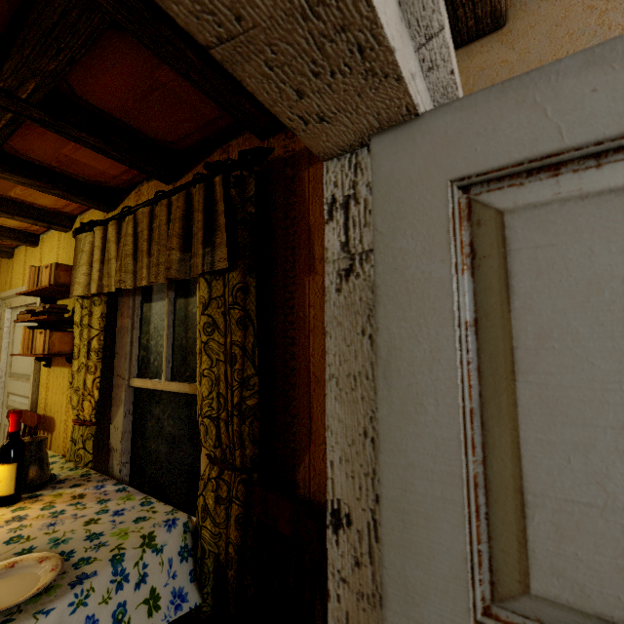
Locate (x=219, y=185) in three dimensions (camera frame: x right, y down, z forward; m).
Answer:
(-0.45, -0.61, 1.52)

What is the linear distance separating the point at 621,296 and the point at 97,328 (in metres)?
2.64

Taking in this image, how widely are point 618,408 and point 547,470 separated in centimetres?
12

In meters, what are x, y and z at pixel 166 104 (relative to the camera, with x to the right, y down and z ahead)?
(-0.75, -1.06, 1.60)

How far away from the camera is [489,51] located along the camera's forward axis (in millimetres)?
1108

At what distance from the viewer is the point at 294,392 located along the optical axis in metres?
1.43

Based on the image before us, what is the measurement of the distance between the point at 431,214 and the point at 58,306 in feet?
10.2

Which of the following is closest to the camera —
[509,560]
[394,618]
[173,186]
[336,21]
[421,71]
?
[336,21]

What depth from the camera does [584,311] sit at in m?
0.43

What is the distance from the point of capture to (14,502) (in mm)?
1641

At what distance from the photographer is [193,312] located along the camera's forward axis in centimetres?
198

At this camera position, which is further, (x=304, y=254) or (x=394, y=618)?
(x=304, y=254)

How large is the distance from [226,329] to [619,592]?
1382 mm

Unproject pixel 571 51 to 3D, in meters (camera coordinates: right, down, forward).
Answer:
(0.82, -0.82, 0.98)

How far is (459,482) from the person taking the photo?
0.49m

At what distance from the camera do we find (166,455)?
78.9 inches

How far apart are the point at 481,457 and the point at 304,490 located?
1.07m

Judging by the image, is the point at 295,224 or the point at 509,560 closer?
the point at 509,560

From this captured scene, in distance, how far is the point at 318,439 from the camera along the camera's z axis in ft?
4.42

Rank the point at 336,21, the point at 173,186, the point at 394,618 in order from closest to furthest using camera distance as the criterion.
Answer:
1. the point at 336,21
2. the point at 394,618
3. the point at 173,186

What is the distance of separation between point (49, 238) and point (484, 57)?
13.2 ft

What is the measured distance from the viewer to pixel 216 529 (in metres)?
1.41

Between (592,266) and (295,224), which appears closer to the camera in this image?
(592,266)
